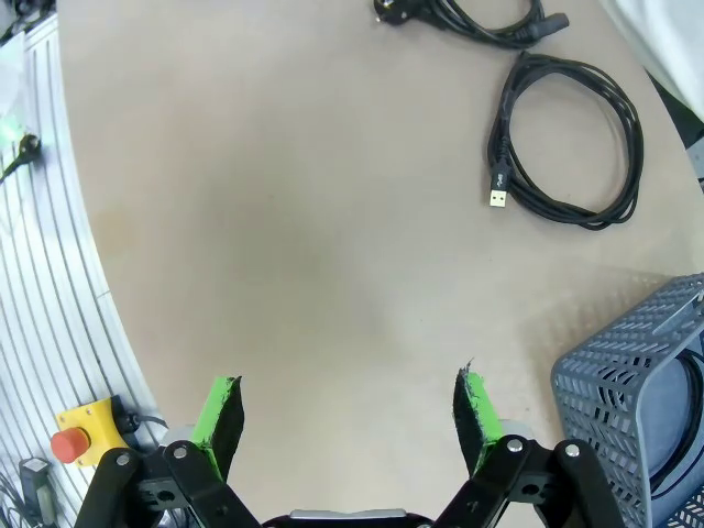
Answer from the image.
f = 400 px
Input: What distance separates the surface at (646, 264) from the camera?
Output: 31.1 centimeters
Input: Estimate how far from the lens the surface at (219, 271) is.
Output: 29.5 centimeters
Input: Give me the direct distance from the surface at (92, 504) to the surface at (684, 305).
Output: 36.4 centimeters
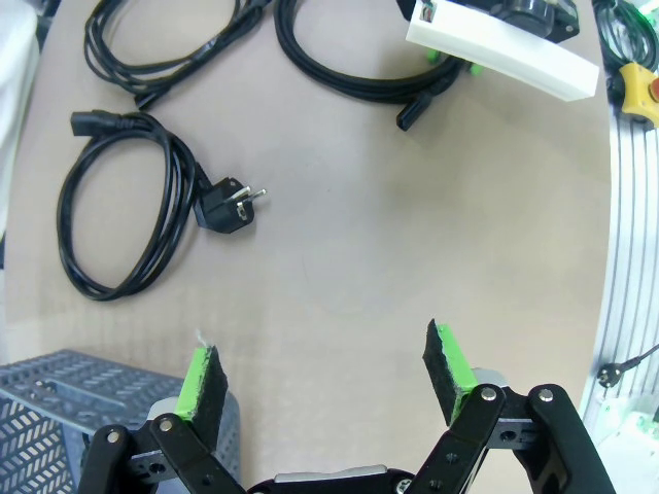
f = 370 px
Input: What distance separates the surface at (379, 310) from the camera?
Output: 27.9 centimeters
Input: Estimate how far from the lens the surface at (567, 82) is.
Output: 10.9 centimeters
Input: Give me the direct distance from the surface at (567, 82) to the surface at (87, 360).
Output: 38.4 centimeters
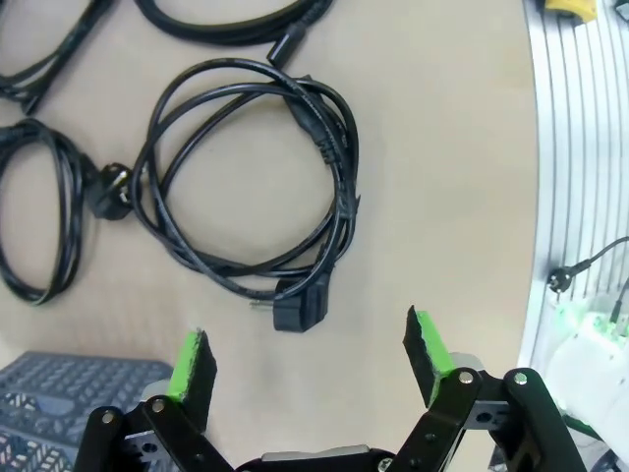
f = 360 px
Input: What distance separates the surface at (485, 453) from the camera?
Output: 31.9 centimeters
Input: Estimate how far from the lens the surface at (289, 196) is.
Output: 24.9 centimeters
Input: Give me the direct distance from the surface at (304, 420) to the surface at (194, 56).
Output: 31.3 centimeters
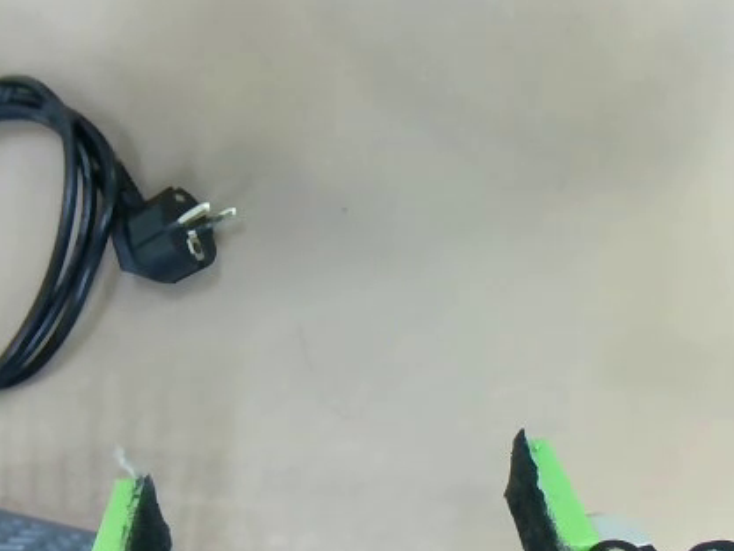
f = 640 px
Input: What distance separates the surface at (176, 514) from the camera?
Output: 27.6 centimeters
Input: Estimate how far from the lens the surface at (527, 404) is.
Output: 27.7 centimeters
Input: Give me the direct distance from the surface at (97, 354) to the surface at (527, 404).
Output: 19.9 centimeters
